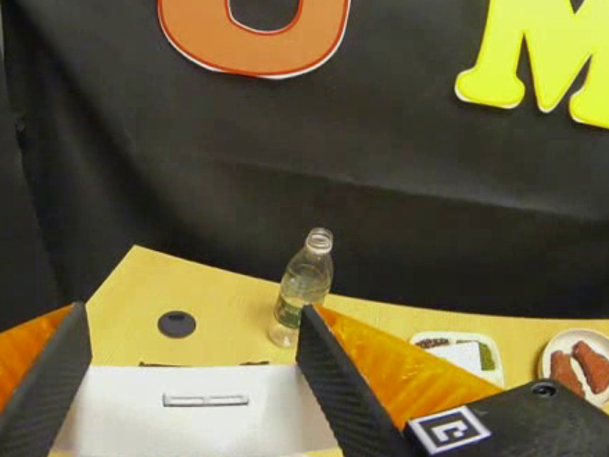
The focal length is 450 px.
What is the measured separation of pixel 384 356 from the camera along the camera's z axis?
13.3cm

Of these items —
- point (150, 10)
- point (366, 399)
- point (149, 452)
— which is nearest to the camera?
point (366, 399)

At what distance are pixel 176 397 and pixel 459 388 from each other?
94mm

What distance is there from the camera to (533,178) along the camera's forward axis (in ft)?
2.119

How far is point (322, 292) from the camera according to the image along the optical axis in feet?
1.758

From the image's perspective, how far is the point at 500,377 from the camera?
22.02 inches

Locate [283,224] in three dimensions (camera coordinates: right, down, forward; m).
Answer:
(-0.032, -0.007, 0.703)

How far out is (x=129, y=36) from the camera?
21.60 inches

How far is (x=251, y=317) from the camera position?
1.970 feet

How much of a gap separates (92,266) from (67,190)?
0.195 meters

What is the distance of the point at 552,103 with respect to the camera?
1.880 feet

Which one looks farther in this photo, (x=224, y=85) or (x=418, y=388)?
(x=224, y=85)

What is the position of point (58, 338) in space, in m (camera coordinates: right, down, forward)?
(-0.073, 0.043, 0.121)

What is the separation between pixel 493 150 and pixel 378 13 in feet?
0.942

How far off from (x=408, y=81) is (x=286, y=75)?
17.4 cm

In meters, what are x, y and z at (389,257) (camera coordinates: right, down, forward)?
(0.142, 0.059, 0.736)

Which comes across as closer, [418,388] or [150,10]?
[418,388]

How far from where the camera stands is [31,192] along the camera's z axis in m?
0.676

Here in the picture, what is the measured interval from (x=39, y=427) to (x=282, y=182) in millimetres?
589

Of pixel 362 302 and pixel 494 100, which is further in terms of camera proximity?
pixel 362 302

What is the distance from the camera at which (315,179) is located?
657 millimetres

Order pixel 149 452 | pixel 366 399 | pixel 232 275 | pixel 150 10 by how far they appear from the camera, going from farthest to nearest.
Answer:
pixel 232 275, pixel 150 10, pixel 149 452, pixel 366 399

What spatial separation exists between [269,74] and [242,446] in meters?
0.553
